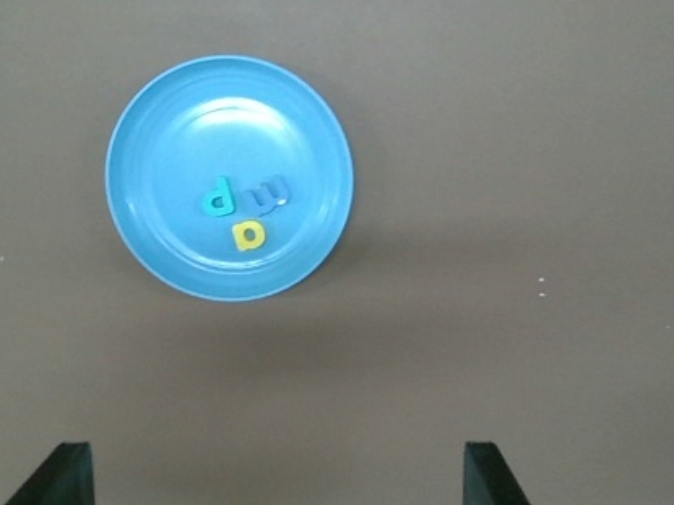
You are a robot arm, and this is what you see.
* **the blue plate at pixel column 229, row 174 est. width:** 7.7 inches.
